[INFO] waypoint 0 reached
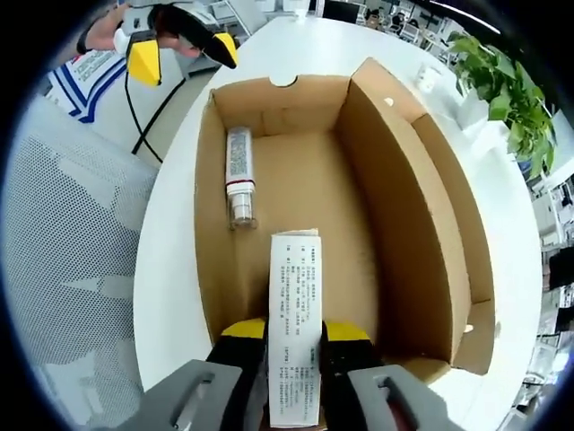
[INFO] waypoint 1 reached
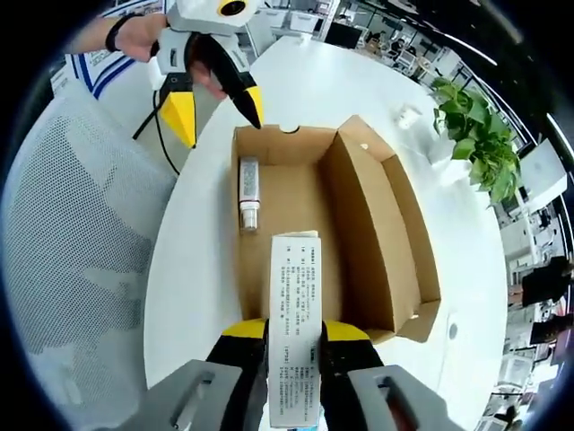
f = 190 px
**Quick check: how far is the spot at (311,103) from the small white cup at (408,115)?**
31.1 cm

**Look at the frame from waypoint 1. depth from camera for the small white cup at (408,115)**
43.1 cm

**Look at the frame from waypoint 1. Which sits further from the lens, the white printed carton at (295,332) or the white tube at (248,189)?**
the white tube

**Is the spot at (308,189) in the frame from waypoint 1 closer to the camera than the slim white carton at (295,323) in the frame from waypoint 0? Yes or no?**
no

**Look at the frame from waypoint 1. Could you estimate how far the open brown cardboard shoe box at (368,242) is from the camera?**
22.3 cm

